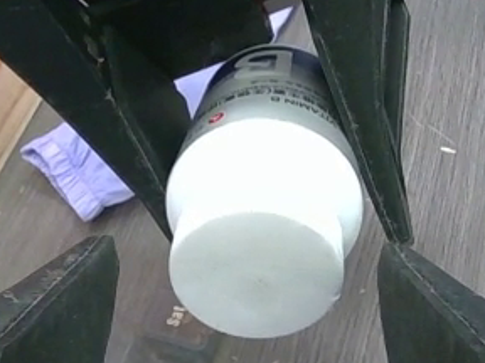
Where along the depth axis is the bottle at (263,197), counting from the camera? 13.8 cm
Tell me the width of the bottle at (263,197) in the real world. 4.7 cm
